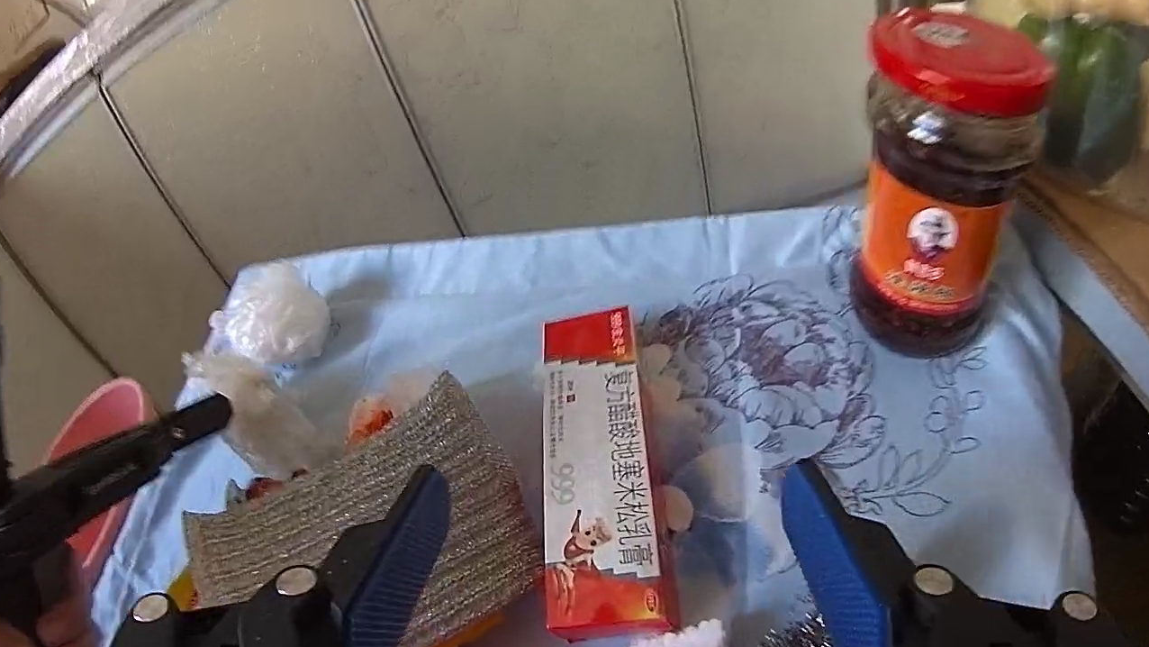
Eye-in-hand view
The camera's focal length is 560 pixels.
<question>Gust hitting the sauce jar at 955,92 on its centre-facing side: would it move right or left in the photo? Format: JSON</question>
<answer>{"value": "right"}</answer>
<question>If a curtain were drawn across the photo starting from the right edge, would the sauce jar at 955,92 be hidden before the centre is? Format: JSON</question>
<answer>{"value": "yes"}</answer>
